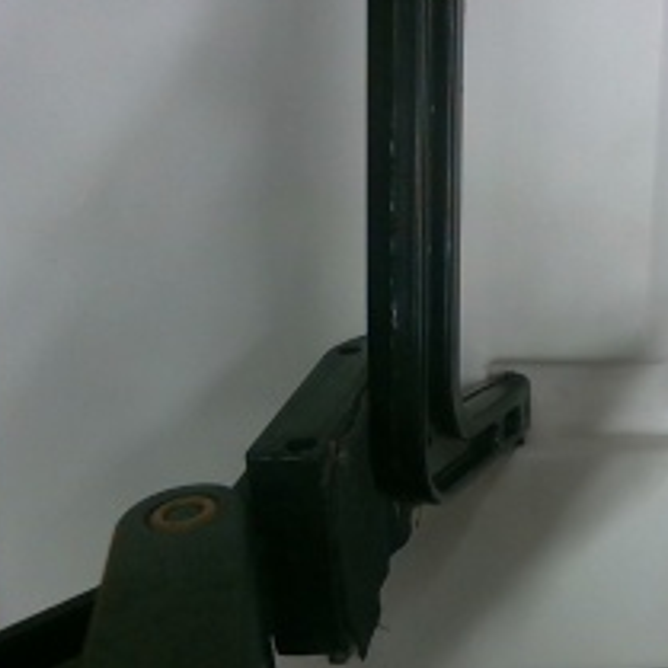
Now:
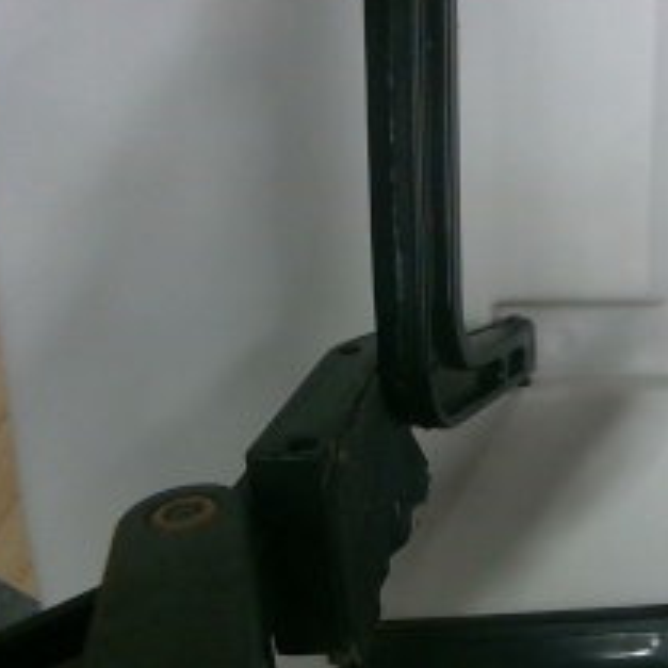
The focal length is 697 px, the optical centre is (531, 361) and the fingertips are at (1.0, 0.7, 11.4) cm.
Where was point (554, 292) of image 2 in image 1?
[550, 349]
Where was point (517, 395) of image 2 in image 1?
[512, 455]
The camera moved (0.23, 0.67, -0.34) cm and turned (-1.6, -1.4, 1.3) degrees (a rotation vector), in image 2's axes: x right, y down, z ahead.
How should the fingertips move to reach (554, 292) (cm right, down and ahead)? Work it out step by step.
Match in image 1: (550, 349)
Lens distortion: small
Corrected for the turn = (550, 349) rotated by (1.6, 1.4, -1.3) degrees = (567, 329)
Shift in y = 329 - 292 = 37 px
Pixels from centre = 329 - 361 = -32 px
Depth = (focal length * move down - pixels from centre * move ahead) / shift = (697 * 0.67 - (-32) * (-0.34)) / 37 = (466.99 - 10.88) / 37 = 456.11 / 37 = 12.3 cm
Right of the camera = (x - centre x) * depth / focal length = (554 - 531) * 12.3 / 697 = 0.4 cm
Down from the camera = (y - centre y) * depth / focal length = (292 - 361) * 12.3 / 697 = -1.2 cm
From the fingertips = (right, down, depth) - fingertips = (0.4, -1.2, 12.3) - (1.0, 0.7, 11.4) = (-0.6, -1.9, 0.9) cm
If I closed now, would that point be between the fingertips? maybe
